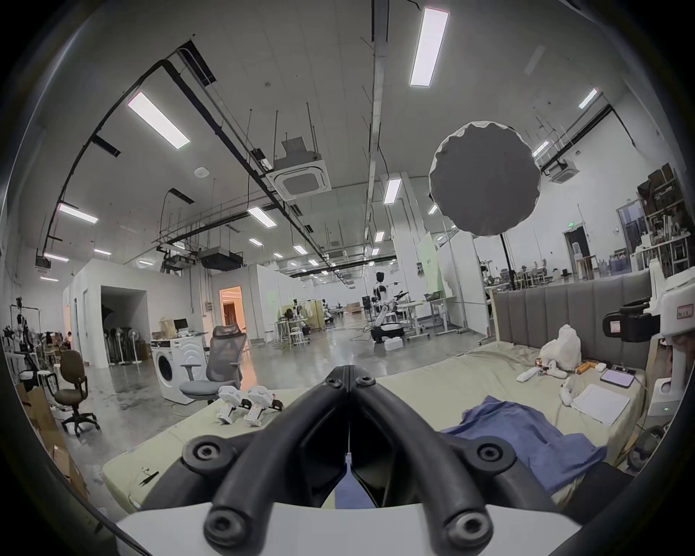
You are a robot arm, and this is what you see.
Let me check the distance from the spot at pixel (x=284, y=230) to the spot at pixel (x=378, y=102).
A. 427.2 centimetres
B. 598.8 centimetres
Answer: B
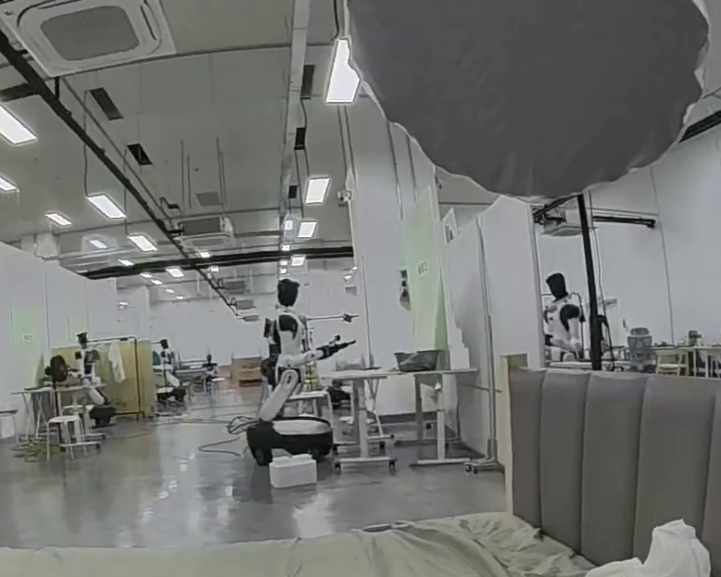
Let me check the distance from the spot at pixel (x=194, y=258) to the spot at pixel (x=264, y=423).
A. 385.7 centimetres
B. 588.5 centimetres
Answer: A
